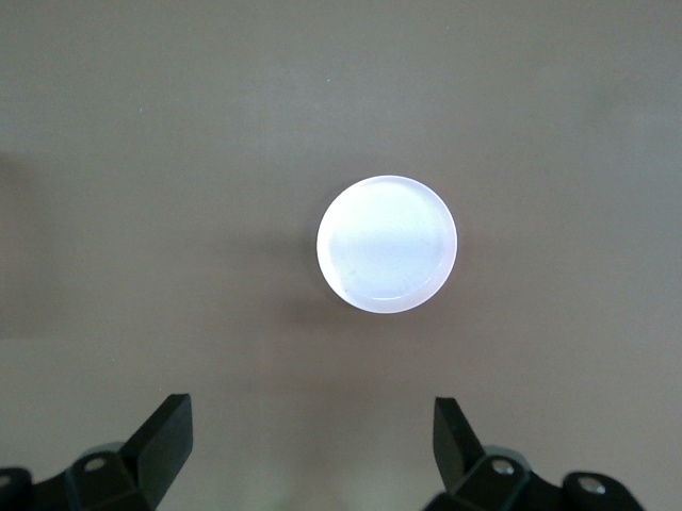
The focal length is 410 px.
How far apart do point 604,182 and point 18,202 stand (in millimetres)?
782

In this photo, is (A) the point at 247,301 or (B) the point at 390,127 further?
(A) the point at 247,301

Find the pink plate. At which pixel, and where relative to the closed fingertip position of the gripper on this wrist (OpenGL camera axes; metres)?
(387,243), offset (0.070, 0.079, -0.395)

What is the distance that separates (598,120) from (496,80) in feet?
0.481

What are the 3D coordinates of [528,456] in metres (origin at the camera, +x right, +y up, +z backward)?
(0.283, -0.307, -0.629)

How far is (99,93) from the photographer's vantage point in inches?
20.32

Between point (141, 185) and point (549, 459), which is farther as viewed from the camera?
point (549, 459)

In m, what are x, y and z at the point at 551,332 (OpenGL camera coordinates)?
(0.299, -0.109, -0.590)

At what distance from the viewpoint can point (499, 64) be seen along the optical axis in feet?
1.695

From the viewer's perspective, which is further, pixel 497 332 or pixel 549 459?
pixel 549 459

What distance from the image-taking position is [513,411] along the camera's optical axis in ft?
2.013

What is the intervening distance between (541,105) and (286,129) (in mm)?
331

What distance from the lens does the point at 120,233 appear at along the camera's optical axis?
1.813 ft

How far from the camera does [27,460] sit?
619 millimetres

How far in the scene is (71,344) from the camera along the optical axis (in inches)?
22.96

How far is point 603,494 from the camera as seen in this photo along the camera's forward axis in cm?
9.2

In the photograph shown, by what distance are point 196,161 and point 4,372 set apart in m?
0.420

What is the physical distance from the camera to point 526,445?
625mm
